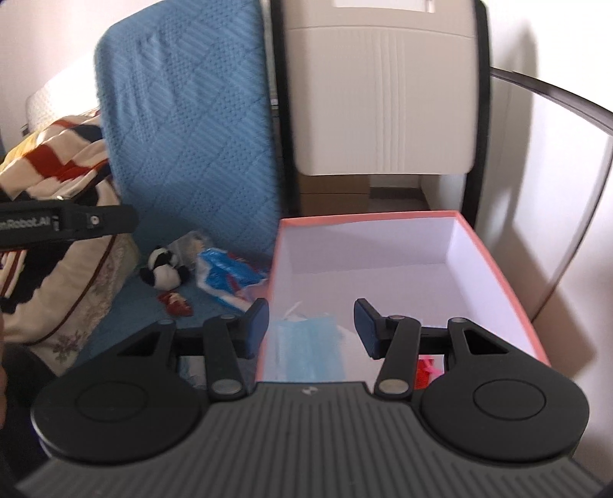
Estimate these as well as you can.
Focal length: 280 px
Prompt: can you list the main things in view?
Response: there's a black gripper, an open box with a pinkish rim, a blue quilted cover, a small black-and-white plush, some packets, a patterned cloth and a pale panel with dark sides.

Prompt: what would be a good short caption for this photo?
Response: robot gripper over an open box

Prompt: Depth to the pink box near column 492, row 266, please. Give it in mm.
Response: Approx. 326 millimeters.

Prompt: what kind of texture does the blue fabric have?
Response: it has a quilted texture with stitched wavy lines.

